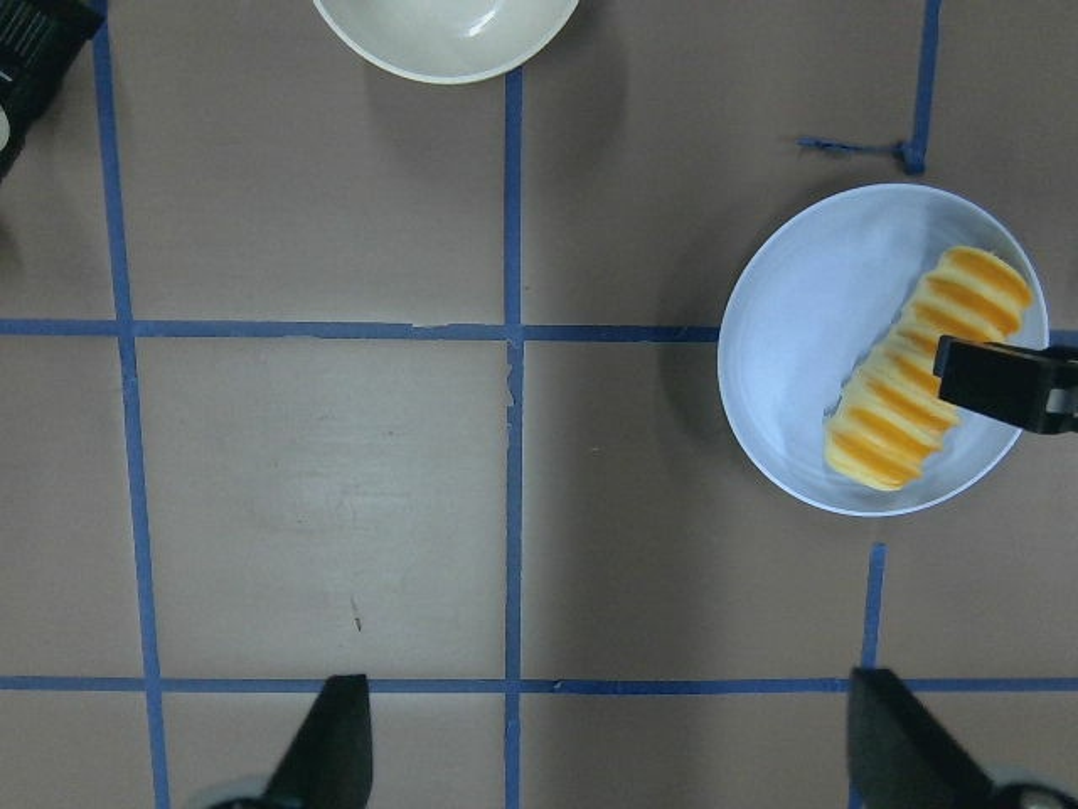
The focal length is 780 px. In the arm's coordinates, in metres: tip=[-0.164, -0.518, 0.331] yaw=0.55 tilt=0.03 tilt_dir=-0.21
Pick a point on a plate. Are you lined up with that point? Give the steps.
Plate: pixel (826, 287)
Going straight down, the gripper lands at: (554, 427)
Offset right in the picture ≈ 0.169 m
Offset up in the picture ≈ 0.083 m
Picture right, in the arm's axes = (cos(yaw), sin(yaw)) = (cos(0.55), sin(0.55)) = (0.853, 0.523)
Picture up, in the arm's axes = (-sin(yaw), cos(yaw)) = (-0.523, 0.853)
Move = offset right × picture right + offset up × picture up = 0.169 × (0.853, 0.523) + 0.083 × (-0.523, 0.853) = (0.101, 0.159) m
New position = tip + move = (-0.164, -0.518) + (0.101, 0.159) = (-0.063, -0.359) m
Length of the move = √(0.101² + 0.159²) = 0.188 m
Lined up (within 0.02 m)? 0.188 ≥ 0.02, so no
